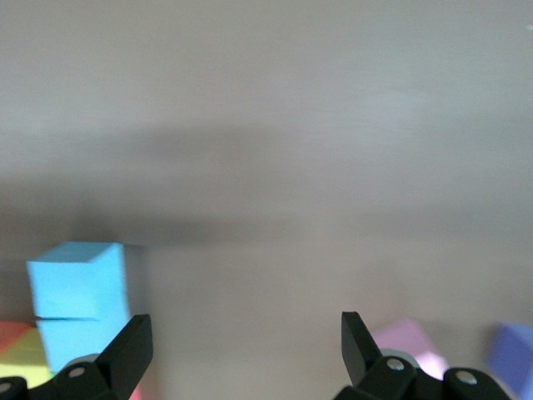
Input: Which way and how far, horizontally and vertically, to line the fingers up with the purple block at (x=405, y=337)? Use m. Round it. Leave out the unit. Positive means right and up.
Output: 0.16, -0.11
Input: how much left or right till im lined up with the light blue block at (x=78, y=277)
Use m. Round it. Leave out the unit. Positive means right.
Output: -0.17
Input: How far does the purple block at (x=405, y=337) lie from the point of view of this shot? Use m. Round it. Leave out the unit.
Output: 0.35
Input: What forward advance puts the fingertips level with the light blue block at (x=78, y=277)? Use m. Round it. Leave out the unit.
Output: 0.15
